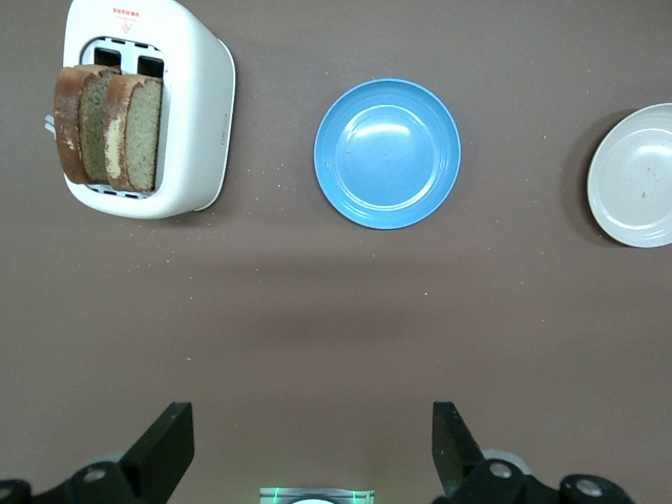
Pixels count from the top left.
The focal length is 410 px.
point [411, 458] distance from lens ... 0.683 meters
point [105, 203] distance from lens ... 0.421 meters
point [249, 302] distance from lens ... 0.616 meters
